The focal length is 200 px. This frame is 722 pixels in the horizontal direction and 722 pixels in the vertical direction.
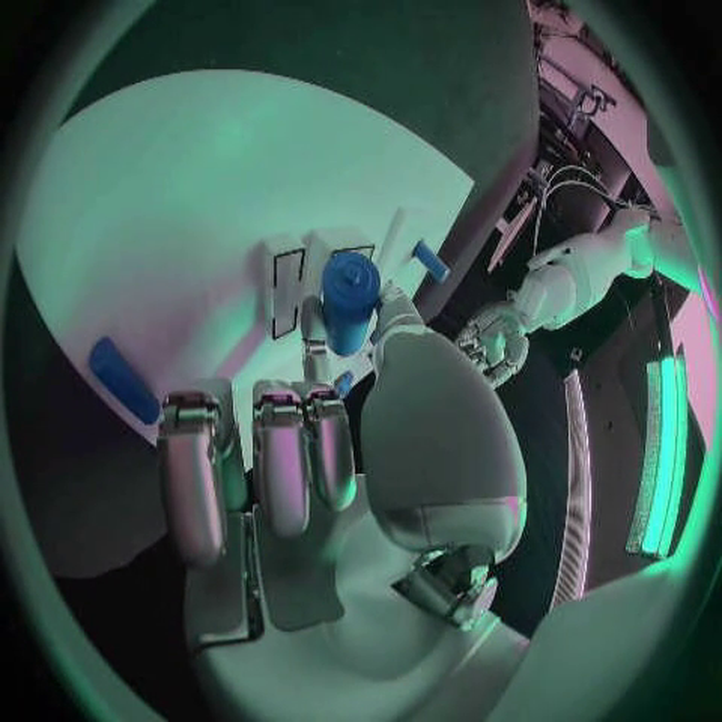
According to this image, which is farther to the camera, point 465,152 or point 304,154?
point 465,152

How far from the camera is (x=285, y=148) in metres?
0.071

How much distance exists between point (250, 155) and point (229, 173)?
0.036 ft

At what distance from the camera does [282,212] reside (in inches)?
3.69

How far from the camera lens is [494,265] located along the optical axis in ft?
4.581

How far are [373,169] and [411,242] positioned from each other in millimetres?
111

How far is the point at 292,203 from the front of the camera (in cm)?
9.4

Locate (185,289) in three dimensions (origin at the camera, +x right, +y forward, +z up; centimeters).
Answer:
(-8.6, 7.8, 2.8)

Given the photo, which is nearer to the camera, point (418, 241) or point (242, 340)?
point (242, 340)

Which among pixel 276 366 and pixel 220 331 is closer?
pixel 220 331

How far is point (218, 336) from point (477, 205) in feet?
1.342

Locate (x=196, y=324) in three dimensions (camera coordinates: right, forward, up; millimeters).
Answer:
(-92, 94, 16)

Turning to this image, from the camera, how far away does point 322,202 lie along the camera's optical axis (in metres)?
0.107

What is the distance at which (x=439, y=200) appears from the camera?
0.193 metres

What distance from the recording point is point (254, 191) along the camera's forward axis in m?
0.076

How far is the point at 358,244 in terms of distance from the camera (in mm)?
125

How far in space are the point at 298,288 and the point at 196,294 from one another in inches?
2.42
